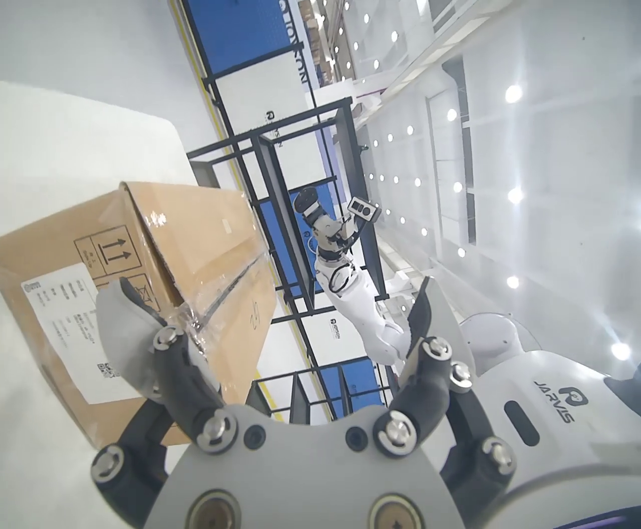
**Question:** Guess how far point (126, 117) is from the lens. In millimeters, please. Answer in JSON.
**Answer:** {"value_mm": 400}

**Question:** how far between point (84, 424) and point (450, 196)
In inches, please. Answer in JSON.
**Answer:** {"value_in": 208.3}

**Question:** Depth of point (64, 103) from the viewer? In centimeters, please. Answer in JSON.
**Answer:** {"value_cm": 27.9}

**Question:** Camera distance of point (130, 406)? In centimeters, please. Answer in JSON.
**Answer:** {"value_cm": 20.7}

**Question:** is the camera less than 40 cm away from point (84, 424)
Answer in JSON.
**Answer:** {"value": true}

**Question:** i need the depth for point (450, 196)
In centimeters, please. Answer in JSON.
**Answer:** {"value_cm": 438.0}

